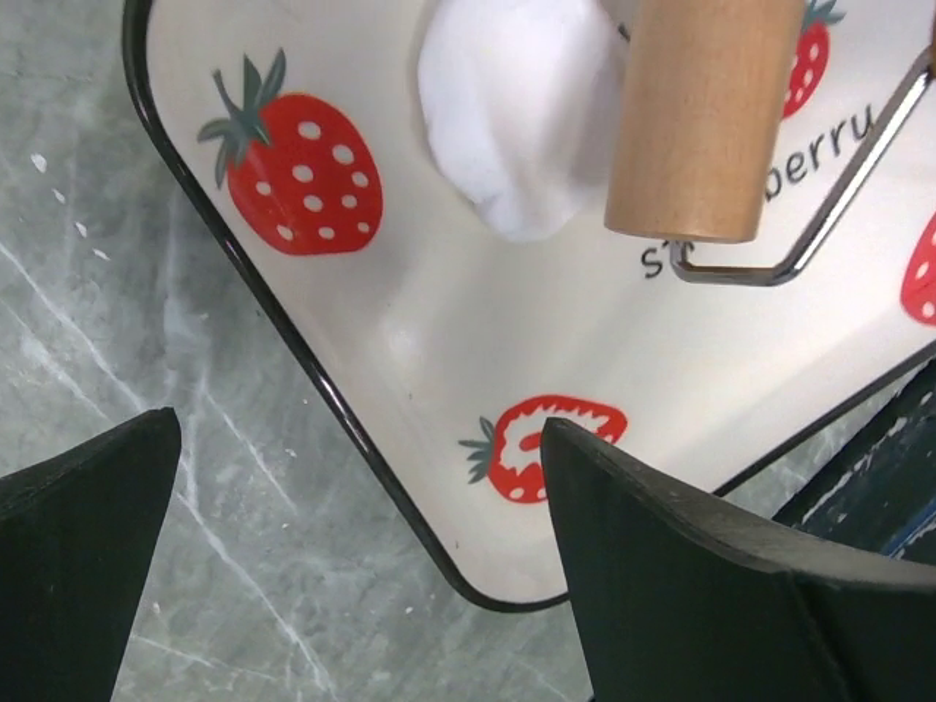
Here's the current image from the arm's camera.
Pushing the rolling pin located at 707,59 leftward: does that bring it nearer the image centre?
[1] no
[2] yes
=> 2
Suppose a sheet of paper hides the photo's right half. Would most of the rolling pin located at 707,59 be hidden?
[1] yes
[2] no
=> 1
